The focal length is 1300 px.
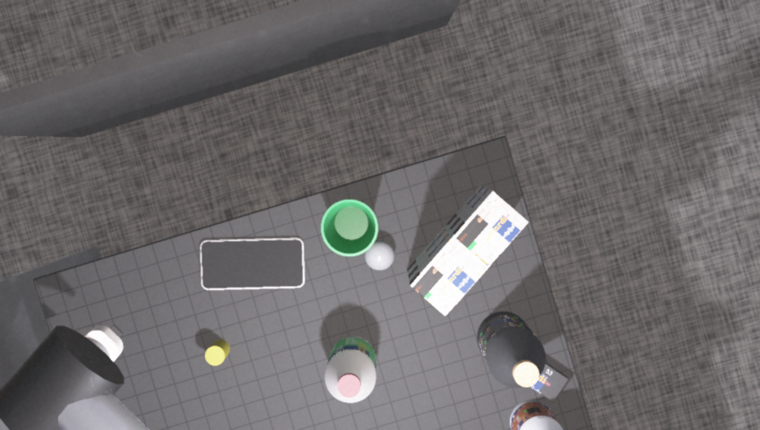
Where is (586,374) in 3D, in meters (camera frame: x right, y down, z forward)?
(0.400, 0.310, 2.518)

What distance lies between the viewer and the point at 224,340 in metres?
1.87

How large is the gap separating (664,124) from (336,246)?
96.0cm

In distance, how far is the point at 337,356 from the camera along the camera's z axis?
1.73 m

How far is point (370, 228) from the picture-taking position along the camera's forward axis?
1818 millimetres

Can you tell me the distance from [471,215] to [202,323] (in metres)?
0.46

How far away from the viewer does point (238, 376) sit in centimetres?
187.8

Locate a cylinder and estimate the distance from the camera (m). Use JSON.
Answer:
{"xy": [217, 352], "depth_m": 1.813}

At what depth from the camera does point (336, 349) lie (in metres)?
1.79

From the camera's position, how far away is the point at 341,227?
1.86 metres

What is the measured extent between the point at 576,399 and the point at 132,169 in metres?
1.04

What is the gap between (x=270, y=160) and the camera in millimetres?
2495

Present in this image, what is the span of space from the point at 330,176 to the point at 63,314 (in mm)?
752

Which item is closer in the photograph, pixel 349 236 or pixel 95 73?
pixel 95 73

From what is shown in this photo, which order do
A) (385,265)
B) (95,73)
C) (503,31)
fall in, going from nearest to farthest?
(95,73)
(385,265)
(503,31)

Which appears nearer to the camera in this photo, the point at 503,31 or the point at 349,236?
the point at 349,236

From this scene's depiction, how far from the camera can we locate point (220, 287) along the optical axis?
186.3cm

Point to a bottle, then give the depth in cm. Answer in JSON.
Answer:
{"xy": [351, 369], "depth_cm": 169.6}

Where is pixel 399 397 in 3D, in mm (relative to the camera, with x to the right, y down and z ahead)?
(28, 263, 1880)
